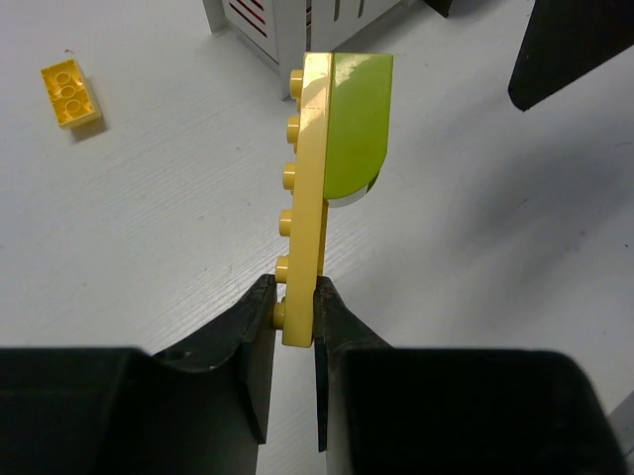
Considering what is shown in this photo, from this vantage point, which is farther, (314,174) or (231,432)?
(314,174)

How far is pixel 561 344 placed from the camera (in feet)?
0.967

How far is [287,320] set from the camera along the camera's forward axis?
12.6cm

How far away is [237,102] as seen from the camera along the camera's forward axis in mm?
357

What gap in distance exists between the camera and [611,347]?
0.966 ft

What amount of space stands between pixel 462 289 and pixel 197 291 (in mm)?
208

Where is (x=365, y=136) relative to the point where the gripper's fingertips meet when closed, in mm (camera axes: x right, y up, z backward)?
(23, 50, 27)

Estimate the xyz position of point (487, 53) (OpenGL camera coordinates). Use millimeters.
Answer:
(175, 184, -378)

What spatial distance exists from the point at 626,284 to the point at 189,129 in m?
0.389

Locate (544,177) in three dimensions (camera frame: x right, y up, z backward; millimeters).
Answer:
(206, 56, -338)

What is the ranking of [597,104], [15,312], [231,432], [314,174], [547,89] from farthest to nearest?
[597,104], [15,312], [547,89], [314,174], [231,432]

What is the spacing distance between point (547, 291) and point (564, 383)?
0.321 meters

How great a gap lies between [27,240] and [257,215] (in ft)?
0.618

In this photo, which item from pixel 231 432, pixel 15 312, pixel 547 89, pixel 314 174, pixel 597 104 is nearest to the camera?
pixel 231 432

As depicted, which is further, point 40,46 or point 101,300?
point 40,46

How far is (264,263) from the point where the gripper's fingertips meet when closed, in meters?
0.164

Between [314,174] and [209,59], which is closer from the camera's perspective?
[314,174]

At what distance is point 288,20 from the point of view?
283 millimetres

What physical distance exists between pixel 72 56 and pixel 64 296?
0.234 m

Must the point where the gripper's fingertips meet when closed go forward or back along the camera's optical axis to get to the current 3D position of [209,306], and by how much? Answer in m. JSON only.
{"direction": "forward", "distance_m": 0.151}

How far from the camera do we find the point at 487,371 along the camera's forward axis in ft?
0.108

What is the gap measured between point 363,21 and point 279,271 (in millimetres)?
315

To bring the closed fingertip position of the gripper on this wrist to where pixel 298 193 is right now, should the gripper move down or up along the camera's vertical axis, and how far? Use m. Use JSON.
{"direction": "up", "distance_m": 0.032}

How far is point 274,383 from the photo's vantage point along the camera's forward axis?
0.101 meters

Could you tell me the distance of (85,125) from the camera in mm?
347

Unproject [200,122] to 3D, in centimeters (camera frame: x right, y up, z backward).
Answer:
(-9.8, 10.8, -35.0)

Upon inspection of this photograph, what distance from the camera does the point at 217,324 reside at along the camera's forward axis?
0.097 meters
